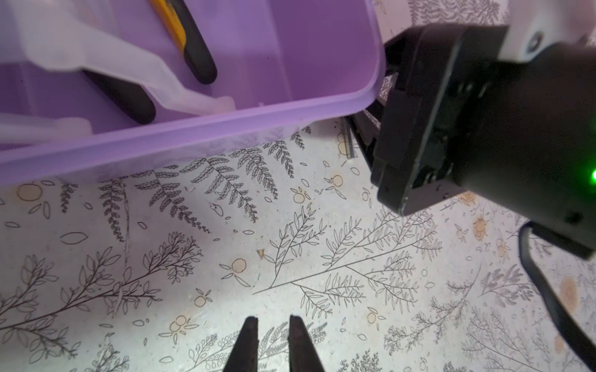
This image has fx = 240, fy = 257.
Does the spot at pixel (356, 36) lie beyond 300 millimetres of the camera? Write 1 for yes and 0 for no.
0
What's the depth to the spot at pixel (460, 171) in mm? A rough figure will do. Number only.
108
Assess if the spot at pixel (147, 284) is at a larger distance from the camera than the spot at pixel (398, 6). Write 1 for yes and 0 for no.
0
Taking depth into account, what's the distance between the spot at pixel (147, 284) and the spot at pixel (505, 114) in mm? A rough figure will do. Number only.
168
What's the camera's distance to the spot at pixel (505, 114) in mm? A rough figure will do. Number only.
91
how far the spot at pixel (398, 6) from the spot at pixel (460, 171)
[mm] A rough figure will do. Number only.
190
